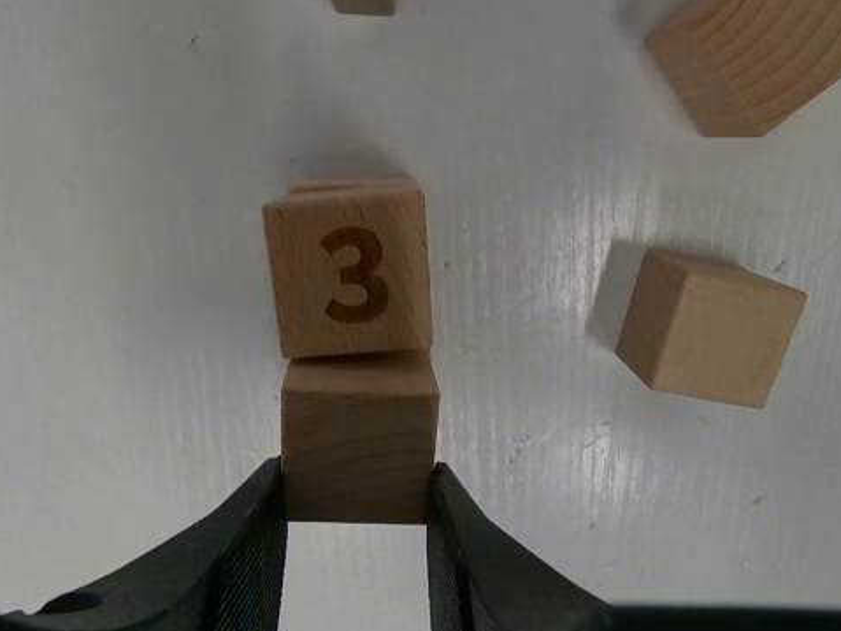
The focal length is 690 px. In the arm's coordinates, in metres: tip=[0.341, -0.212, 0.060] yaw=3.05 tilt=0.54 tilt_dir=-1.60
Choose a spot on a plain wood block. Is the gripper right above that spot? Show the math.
Plain wood block: at (748, 51)
Spot straight below the gripper: (358, 476)
Offset right in the image: about 0.079 m
Offset up in the image: about 0.087 m
Image right, in the arm's axes = (cos(yaw), sin(yaw)) = (cos(3.05), sin(3.05)) = (-0.996, 0.091)
Image up, in the arm's axes = (-sin(yaw), cos(yaw)) = (-0.091, -0.996)
Move = offset right * image right + offset up * image up = 0.079 * (-0.996, 0.091) + 0.087 * (-0.091, -0.996) = (-0.087, -0.079) m
New position = tip + move = (0.341, -0.212) + (-0.087, -0.079) = (0.254, -0.291) m
Distance to move = sqrt((-0.087)^2 + (-0.079)^2) = 0.118 m
Lined up (within 0.02 m)? 0.118 >= 0.02, so no
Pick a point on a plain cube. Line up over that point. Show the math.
Plain cube: at (362, 412)
Spot straight below the gripper: (358, 476)
Offset right in the image: about 0.002 m
Offset up in the image: about 0.020 m
Image right, in the arm's axes = (cos(yaw), sin(yaw)) = (cos(3.05), sin(3.05)) = (-0.996, 0.091)
Image up, in the arm's axes = (-sin(yaw), cos(yaw)) = (-0.091, -0.996)
Move = offset right * image right + offset up * image up = 0.002 * (-0.996, 0.091) + 0.020 * (-0.091, -0.996) = (-0.004, -0.020) m
New position = tip + move = (0.341, -0.212) + (-0.004, -0.020) = (0.337, -0.232) m
Distance to move = sqrt((-0.004)^2 + (-0.020)^2) = 0.02040 m
Already lined up (within 0.02 m)? 0.02040 >= 0.02, so no
